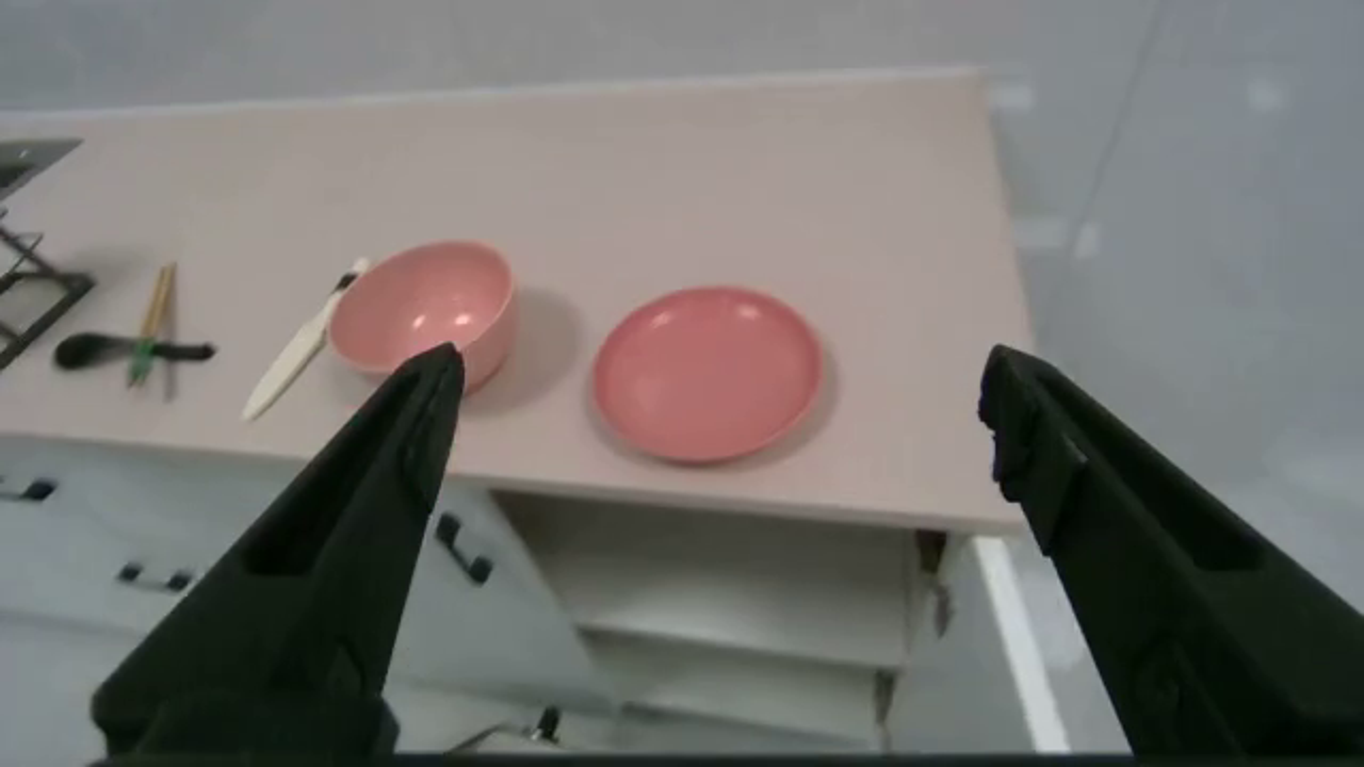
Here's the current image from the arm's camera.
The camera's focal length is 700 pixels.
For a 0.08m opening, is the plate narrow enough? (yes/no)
No
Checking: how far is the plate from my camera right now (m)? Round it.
0.53
